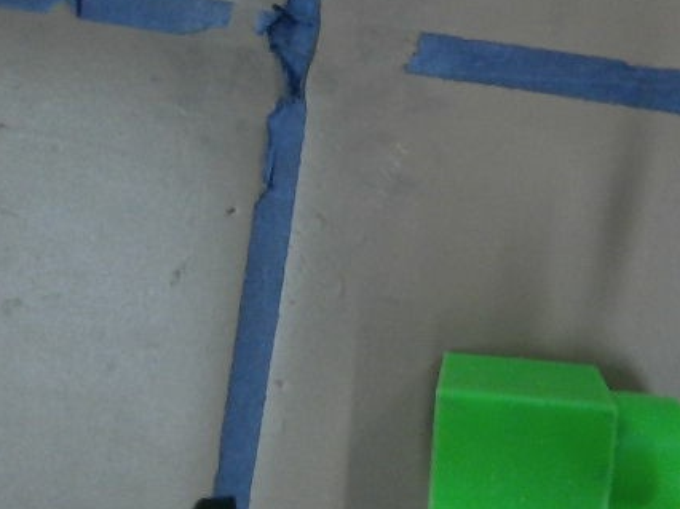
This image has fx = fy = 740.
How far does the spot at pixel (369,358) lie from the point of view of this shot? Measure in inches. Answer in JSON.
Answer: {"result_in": 7.4}
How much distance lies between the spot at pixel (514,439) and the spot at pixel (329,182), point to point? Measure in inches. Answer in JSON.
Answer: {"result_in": 3.0}
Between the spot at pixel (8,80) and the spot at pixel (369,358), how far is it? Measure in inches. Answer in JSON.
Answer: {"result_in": 4.6}
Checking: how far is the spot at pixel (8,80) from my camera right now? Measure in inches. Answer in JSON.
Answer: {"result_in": 7.8}
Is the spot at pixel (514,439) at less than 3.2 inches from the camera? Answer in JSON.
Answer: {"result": false}
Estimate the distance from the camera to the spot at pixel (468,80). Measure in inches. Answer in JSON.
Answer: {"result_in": 6.9}
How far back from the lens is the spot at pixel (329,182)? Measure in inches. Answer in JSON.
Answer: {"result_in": 7.3}
